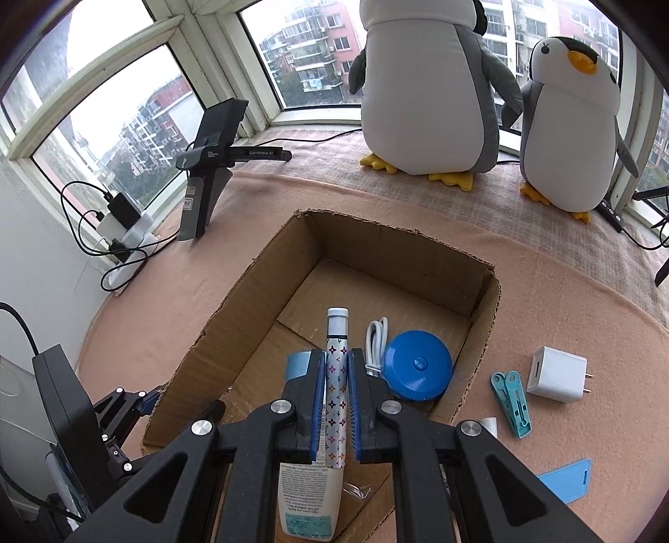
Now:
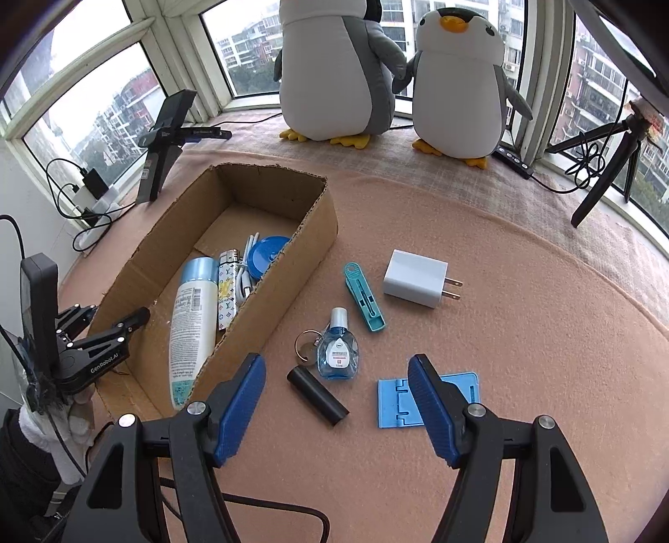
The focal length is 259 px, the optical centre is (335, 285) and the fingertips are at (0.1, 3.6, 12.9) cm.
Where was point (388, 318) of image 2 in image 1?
[530, 419]
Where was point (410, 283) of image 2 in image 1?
[558, 386]
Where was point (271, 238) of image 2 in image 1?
[412, 333]
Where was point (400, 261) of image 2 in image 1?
[549, 361]
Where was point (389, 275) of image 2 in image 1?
[541, 378]
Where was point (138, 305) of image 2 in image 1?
[208, 399]
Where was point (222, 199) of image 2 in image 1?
[310, 254]
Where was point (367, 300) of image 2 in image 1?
[521, 409]
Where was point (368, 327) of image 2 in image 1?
[516, 433]
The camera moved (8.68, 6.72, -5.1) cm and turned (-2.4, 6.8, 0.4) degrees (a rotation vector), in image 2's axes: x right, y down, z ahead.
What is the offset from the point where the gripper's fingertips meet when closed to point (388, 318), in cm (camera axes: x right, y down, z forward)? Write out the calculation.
In image 1: (530, 419)
Lens distortion: too large to triangulate
Estimated depth ≈ 20.3 cm
Right of the camera = (x − centre x) × depth / focal length = (388 − 335) × 20.3 / 259 = 4.2 cm
Down from the camera = (y − centre y) × depth / focal length = (318 − 285) × 20.3 / 259 = 2.6 cm
Offset = (right, down, depth) − fingertips = (4.2, 2.6, 20.3) − (0.1, 3.6, 12.9) = (4.1, -1.0, 7.4) cm
Between the fingers? no
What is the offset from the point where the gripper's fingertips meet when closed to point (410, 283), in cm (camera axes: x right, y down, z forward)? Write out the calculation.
In image 1: (558, 386)
Lens distortion: too large to triangulate
Estimated depth ≈ 19.2 cm
Right of the camera = (x − centre x) × depth / focal length = (410 − 335) × 19.2 / 259 = 5.6 cm
Down from the camera = (y − centre y) × depth / focal length = (283 − 285) × 19.2 / 259 = -0.1 cm
Offset = (right, down, depth) − fingertips = (5.6, -0.1, 19.2) − (0.1, 3.6, 12.9) = (5.5, -3.7, 6.3) cm
Between the fingers? no
